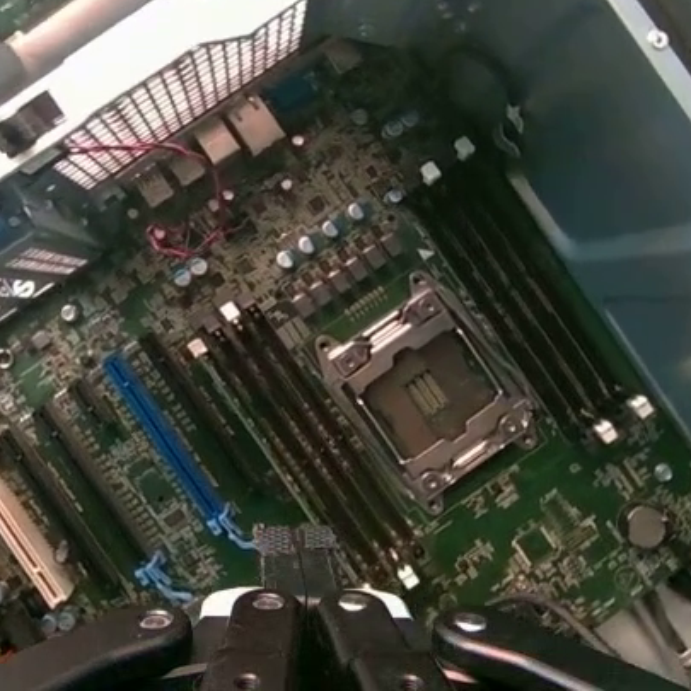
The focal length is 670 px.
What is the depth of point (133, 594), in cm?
32.3
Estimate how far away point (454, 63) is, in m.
0.296
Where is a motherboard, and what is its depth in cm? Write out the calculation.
Location: (328, 331)
Edges: (30, 619), (560, 266)
Apparent size = sqrt((560 - 30)**2 + (619 - 266)**2) = 637 px
Real size ~ 30.8 cm
Distance from the camera = focal length * real size / apparent size = 670 * 30.8 / 637 = 32.4 cm
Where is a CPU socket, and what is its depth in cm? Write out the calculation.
Location: (430, 391)
Edges: (375, 324), (483, 461)
Apparent size = sqrt((483 - 375)**2 + (461 - 324)**2) = 174 px
Real size ~ 8.3 cm
Distance from the camera = focal length * real size / apparent size = 670 * 8.3 / 174 = 32.0 cm
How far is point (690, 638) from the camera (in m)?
0.342
